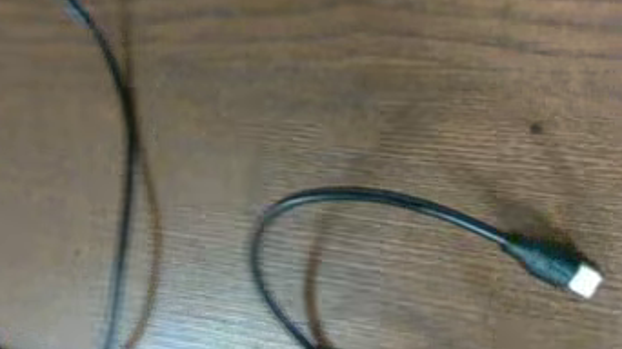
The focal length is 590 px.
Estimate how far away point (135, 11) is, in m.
0.210
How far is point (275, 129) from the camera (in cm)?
19.5
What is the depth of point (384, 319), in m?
0.190
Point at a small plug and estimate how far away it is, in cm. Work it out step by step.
Position in the image: (551, 260)
Opposite edges: (506, 241), (600, 281)
Apparent span = √((600 - 506)² + (281 - 241)²) = 102 px
Physical span ≈ 2.7 cm
Depth = focal length × physical span / apparent span = 590 × 2.7 / 102 = 15.6 cm
